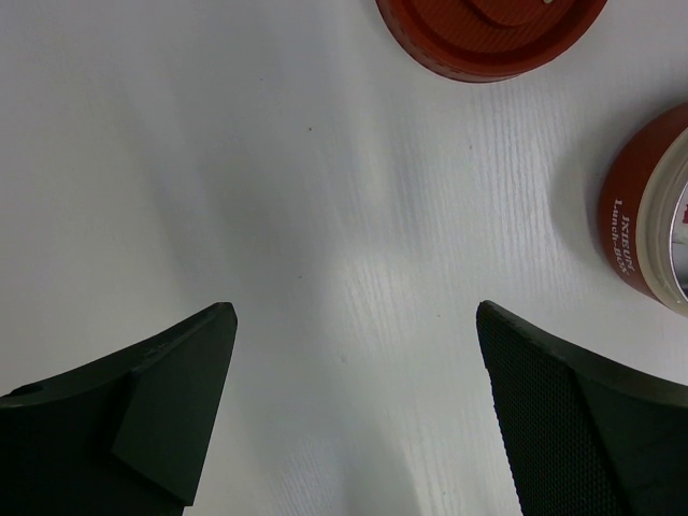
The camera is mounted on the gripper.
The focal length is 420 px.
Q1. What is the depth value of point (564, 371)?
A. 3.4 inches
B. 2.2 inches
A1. A

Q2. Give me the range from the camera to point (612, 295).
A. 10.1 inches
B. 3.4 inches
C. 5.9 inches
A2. A

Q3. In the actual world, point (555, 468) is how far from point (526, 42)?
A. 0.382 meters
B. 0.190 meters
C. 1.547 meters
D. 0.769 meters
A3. B

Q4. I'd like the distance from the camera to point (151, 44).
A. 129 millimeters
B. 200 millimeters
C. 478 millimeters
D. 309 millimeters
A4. B

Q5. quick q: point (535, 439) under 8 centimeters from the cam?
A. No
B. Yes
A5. A

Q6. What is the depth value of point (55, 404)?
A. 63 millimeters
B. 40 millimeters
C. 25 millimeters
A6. A

